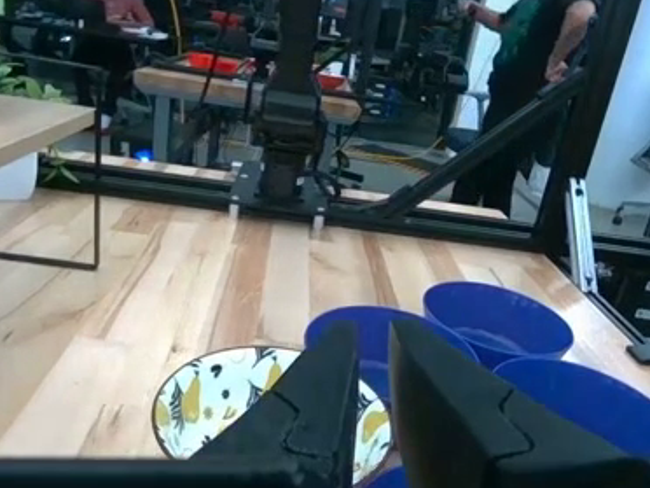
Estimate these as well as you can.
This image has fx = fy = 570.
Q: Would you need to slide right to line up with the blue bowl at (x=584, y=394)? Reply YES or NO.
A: YES
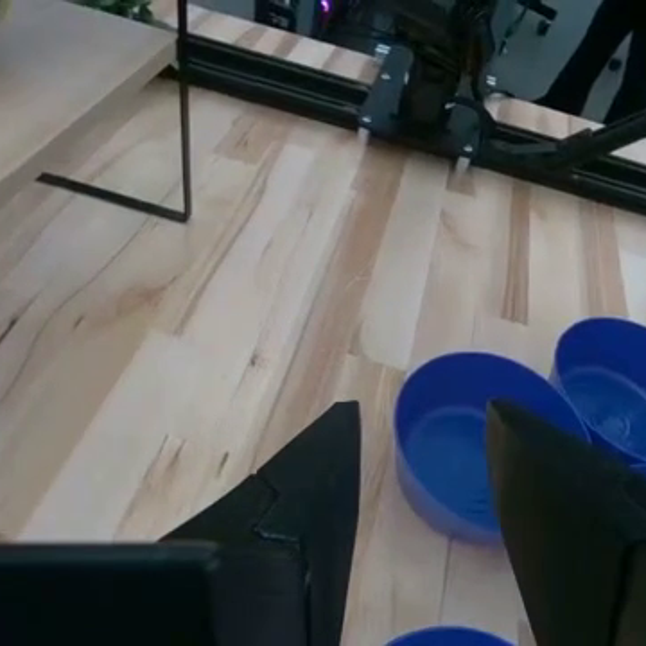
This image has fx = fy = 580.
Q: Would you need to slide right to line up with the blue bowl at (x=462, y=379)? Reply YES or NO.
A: YES
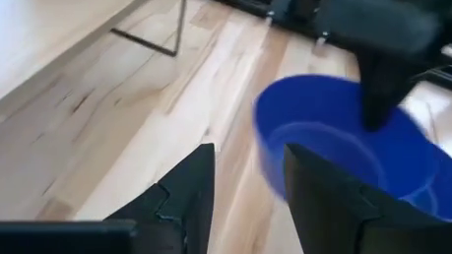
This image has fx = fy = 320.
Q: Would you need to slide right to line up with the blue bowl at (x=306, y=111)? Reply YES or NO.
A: YES
